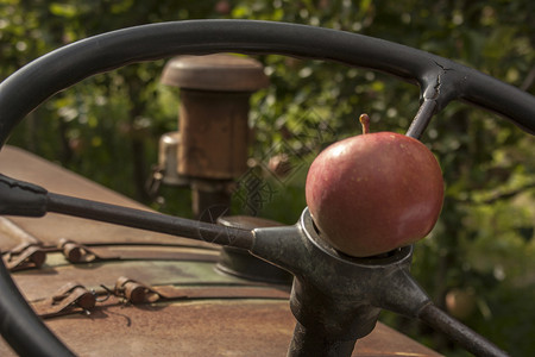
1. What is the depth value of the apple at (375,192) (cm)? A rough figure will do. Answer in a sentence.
The depth of the apple at (375,192) is 60 centimeters.
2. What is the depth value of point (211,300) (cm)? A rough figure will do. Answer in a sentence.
The depth of point (211,300) is 89 centimeters.
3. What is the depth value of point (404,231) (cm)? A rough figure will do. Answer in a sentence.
The depth of point (404,231) is 61 centimeters.
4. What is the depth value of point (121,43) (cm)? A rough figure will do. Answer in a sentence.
The depth of point (121,43) is 72 centimeters.
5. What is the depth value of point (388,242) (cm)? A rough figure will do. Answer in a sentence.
The depth of point (388,242) is 61 centimeters.
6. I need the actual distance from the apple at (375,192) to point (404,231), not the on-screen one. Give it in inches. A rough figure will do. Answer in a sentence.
From the apple at (375,192) to point (404,231) it is 1 inch.
